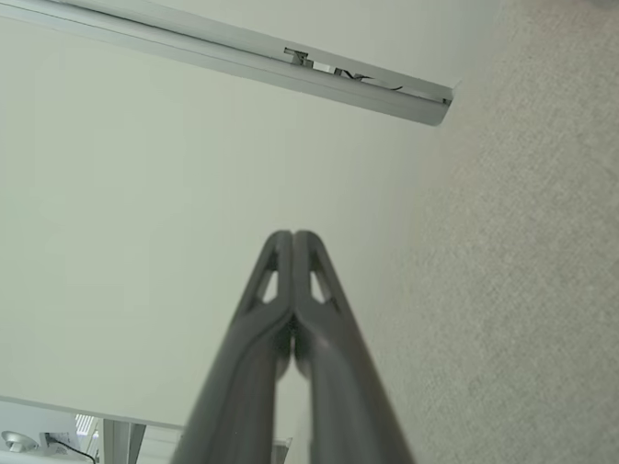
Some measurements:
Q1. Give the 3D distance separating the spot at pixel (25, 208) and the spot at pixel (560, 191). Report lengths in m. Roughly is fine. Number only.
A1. 0.88

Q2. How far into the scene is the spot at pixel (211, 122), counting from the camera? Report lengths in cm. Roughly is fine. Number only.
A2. 71

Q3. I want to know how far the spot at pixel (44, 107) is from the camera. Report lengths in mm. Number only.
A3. 699

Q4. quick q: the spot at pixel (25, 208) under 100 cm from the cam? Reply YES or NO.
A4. YES

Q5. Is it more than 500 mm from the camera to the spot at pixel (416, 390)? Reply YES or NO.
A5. NO

